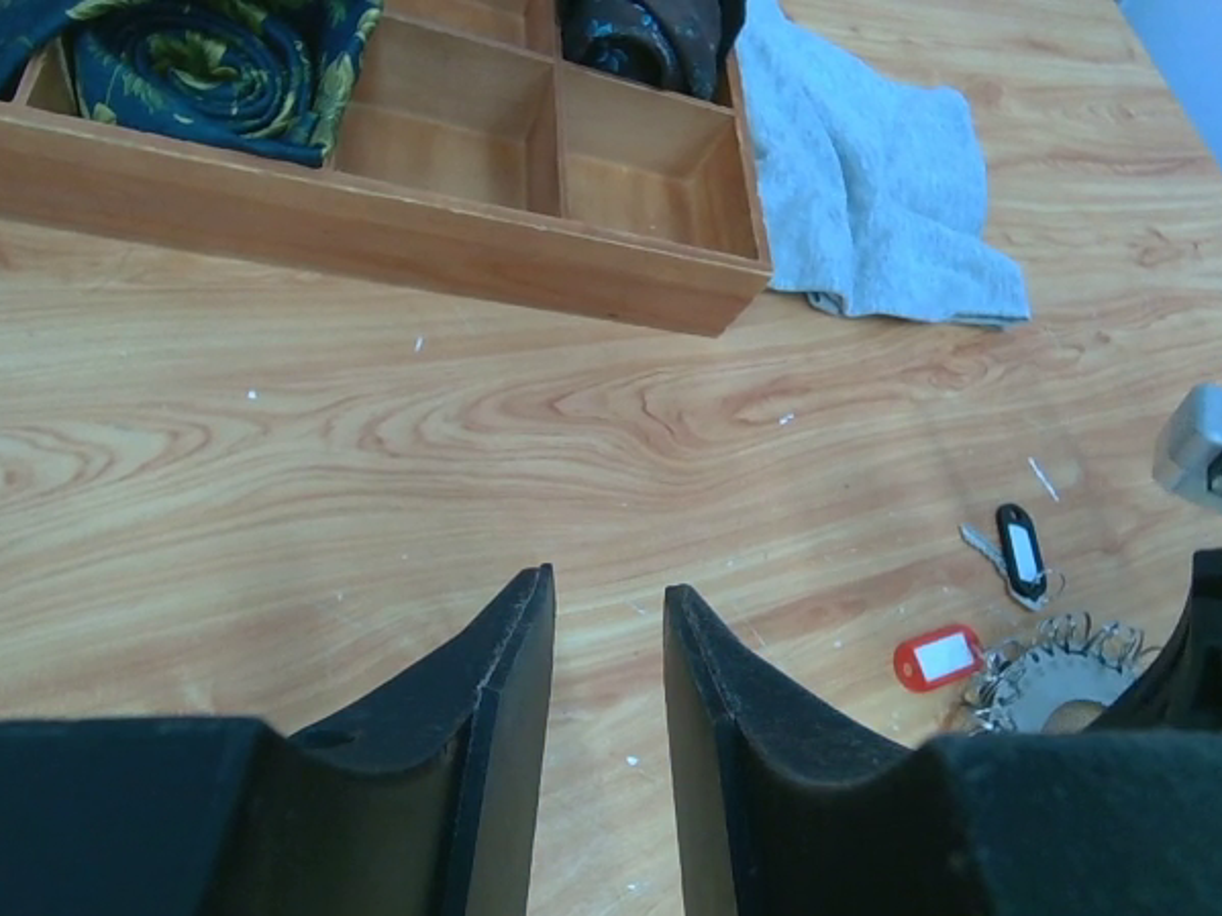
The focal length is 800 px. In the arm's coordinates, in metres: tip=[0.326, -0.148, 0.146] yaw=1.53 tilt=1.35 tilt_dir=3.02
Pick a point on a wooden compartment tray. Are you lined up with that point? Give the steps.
Wooden compartment tray: at (351, 217)
Where the gripper would land if lowered vertically: (467, 722)
Gap right in the image: about -0.067 m
Gap up in the image: about 0.159 m
Image right, in the arm's axes = (cos(yaw), sin(yaw)) = (cos(1.53), sin(1.53)) = (0.041, 0.999)
Image up, in the arm's axes = (-sin(yaw), cos(yaw)) = (-0.999, 0.041)
Move = gap right * image right + gap up * image up = -0.067 * (0.041, 0.999) + 0.159 * (-0.999, 0.041) = (-0.162, -0.060) m
Target = tip + move = (0.326, -0.148) + (-0.162, -0.060) = (0.164, -0.208) m
Distance to move = sqrt((-0.162)^2 + (-0.060)^2) = 0.173 m
Lined up (within 0.02 m)? 0.173 >= 0.02, so no
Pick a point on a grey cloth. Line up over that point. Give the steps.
Grey cloth: at (861, 164)
Where the gripper would land if lowered vertically: (467, 722)
Gap right in the image: about 0.164 m
Gap up in the image: about 0.283 m
Image right, in the arm's axes = (cos(yaw), sin(yaw)) = (cos(1.53), sin(1.53)) = (0.041, 0.999)
Image up, in the arm's axes = (-sin(yaw), cos(yaw)) = (-0.999, 0.041)
Move = gap right * image right + gap up * image up = 0.164 * (0.041, 0.999) + 0.283 * (-0.999, 0.041) = (-0.276, 0.175) m
Target = tip + move = (0.326, -0.148) + (-0.276, 0.175) = (0.050, 0.027) m
Distance to move = sqrt((-0.276)^2 + 0.175^2) = 0.327 m
Already lined up (within 0.02 m)? 0.327 >= 0.02, so no
